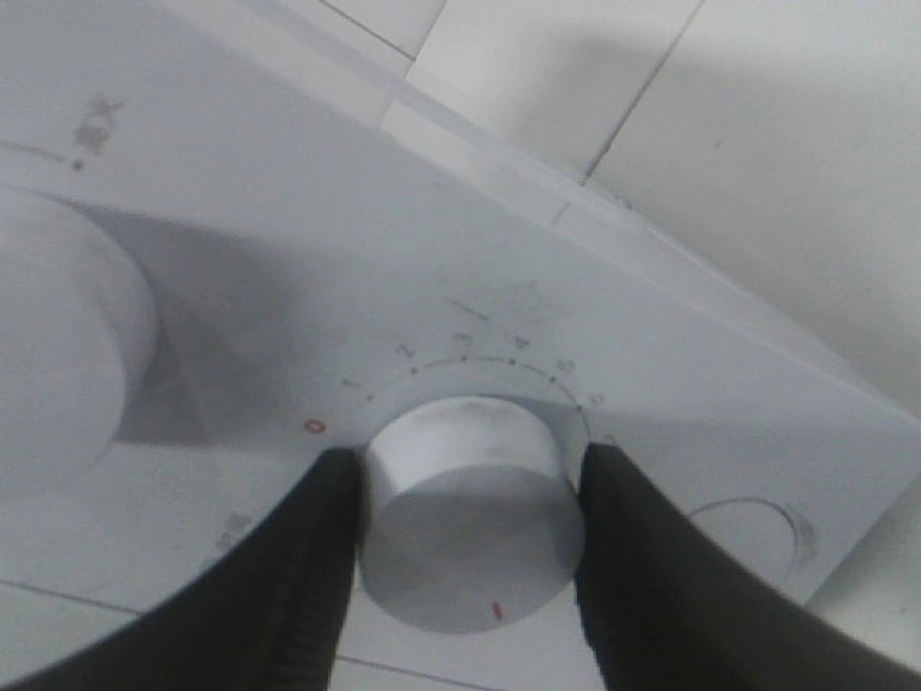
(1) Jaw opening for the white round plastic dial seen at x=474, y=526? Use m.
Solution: I'd say 0.033 m.
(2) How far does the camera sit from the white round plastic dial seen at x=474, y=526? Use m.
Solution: The depth is 0.107 m.
